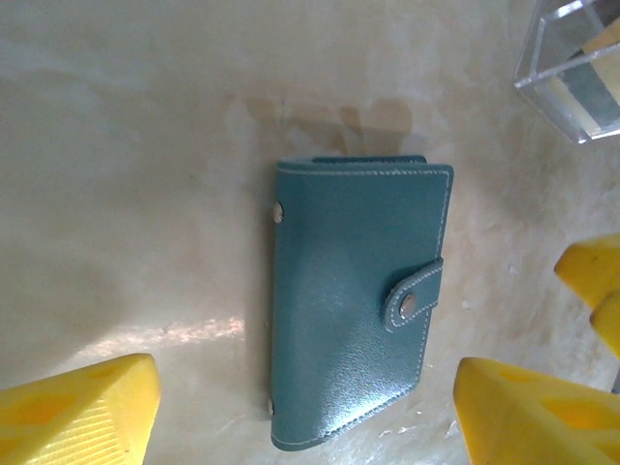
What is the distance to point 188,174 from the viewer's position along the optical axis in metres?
0.11

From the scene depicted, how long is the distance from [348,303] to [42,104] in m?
0.10

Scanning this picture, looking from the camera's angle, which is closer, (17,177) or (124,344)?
(17,177)

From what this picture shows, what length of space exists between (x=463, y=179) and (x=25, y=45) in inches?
6.94

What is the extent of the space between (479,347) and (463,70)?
0.17 meters

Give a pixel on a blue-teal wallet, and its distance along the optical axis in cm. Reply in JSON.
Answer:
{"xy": [354, 300], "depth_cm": 13.5}

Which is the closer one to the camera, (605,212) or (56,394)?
(56,394)

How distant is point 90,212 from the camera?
0.311 ft

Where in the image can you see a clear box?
(572, 68)

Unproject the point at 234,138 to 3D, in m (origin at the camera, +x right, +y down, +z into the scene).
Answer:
(-0.020, -0.029, 0.112)

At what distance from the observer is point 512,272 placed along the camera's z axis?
250 millimetres

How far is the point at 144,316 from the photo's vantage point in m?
0.11

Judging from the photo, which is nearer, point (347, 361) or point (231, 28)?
point (231, 28)

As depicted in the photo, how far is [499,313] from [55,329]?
0.825 feet

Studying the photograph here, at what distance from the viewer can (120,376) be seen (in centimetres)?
7.7

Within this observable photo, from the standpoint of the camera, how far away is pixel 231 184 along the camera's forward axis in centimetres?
11.5

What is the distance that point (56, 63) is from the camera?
0.274 feet

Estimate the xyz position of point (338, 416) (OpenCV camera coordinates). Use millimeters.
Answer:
(14, 71, 150)

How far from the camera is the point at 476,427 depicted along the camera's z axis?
8.3 cm
